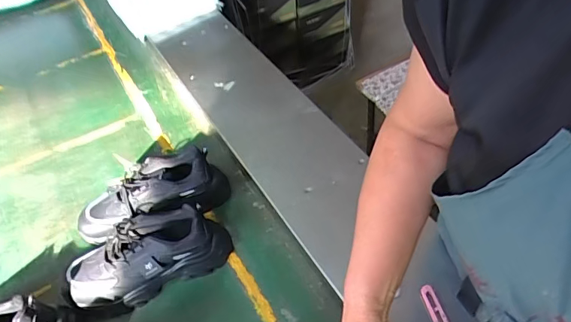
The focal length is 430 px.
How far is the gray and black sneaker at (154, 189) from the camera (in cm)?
87.4
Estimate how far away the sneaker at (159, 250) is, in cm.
78.5
